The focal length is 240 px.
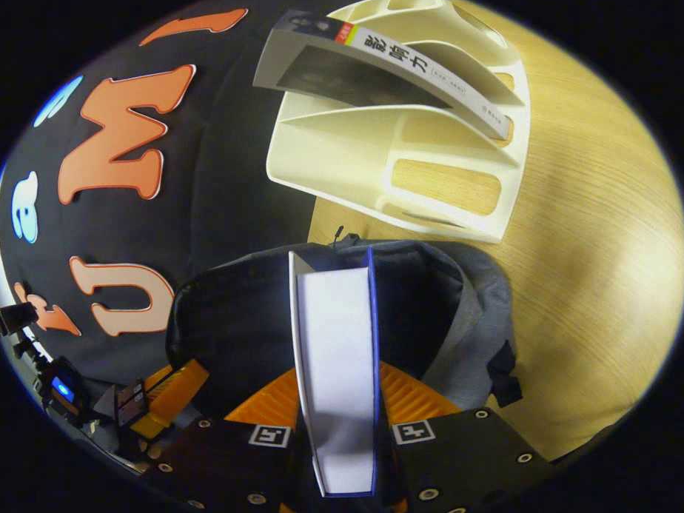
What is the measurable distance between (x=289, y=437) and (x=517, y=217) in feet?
0.85

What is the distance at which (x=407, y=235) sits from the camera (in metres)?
0.34

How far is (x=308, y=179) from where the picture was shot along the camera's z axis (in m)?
0.30

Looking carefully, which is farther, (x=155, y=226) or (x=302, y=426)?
(x=155, y=226)

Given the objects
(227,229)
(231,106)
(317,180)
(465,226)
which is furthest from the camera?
(227,229)

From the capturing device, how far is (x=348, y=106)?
275mm

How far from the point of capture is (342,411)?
0.09m

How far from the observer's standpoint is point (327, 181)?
31.6 cm

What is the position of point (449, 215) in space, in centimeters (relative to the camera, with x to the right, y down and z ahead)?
(13.0, -5.7, 26.4)

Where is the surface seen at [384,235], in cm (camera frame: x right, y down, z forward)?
(6.9, -3.8, 37.9)

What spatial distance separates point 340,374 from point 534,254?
0.692 feet

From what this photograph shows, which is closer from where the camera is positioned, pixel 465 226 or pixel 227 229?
pixel 465 226

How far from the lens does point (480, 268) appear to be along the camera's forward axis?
0.21 m

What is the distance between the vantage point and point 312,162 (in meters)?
0.31

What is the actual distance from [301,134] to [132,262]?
0.50 m

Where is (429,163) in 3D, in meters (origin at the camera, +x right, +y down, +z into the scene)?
(0.119, -0.142, 0.284)

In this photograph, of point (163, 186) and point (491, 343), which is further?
point (163, 186)

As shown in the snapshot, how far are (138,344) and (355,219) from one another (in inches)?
25.19

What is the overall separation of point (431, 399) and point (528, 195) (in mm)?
219

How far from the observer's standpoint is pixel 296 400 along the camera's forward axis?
0.09 metres

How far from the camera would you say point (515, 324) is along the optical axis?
7.38 inches

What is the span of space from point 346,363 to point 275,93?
59.2 centimetres

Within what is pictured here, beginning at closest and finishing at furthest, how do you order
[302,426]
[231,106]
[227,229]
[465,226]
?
[302,426] → [465,226] → [231,106] → [227,229]
